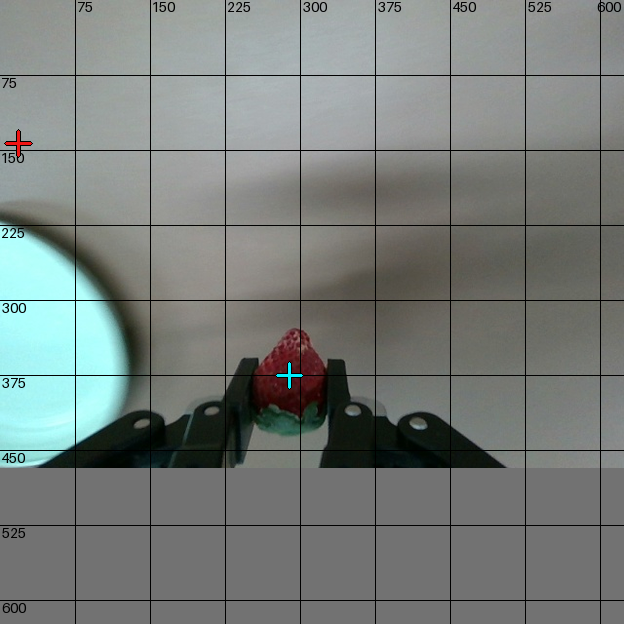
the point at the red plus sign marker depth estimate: 0.246 m
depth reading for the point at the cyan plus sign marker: 0.137 m
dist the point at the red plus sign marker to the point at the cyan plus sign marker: 0.243 m
